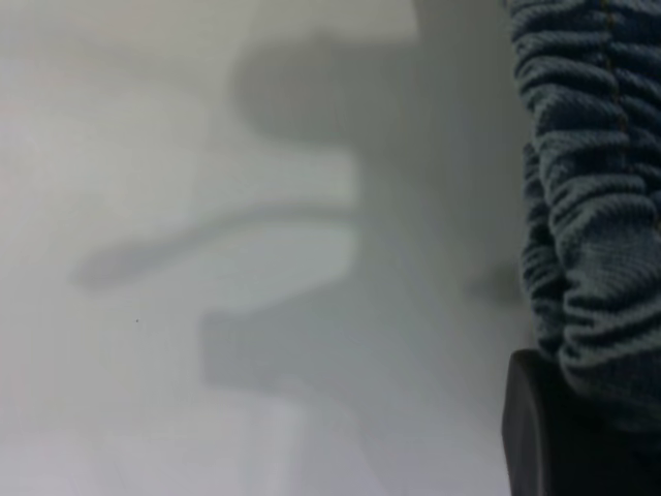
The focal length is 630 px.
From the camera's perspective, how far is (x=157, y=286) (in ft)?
0.553

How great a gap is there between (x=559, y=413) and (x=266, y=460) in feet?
0.301

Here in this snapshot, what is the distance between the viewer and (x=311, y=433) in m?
0.170

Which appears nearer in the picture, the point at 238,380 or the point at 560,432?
the point at 560,432

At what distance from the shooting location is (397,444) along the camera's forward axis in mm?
172

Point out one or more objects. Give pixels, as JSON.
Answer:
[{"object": "waistband", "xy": [589, 207]}]

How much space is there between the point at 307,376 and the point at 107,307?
5.6 centimetres

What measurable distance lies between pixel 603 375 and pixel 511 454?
31mm

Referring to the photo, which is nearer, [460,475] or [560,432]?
[560,432]

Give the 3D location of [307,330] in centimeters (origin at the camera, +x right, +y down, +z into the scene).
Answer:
(-0.8, 2.0, 17.1)

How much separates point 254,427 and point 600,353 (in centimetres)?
9.9

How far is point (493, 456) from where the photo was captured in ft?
0.571

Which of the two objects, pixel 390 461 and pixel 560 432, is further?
pixel 390 461

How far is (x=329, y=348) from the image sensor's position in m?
0.171

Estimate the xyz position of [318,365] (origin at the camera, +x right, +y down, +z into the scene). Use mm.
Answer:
(-5, 30, 171)

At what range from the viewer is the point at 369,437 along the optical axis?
17.2 cm

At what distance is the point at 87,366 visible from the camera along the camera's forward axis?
0.168 m

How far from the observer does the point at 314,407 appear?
169mm
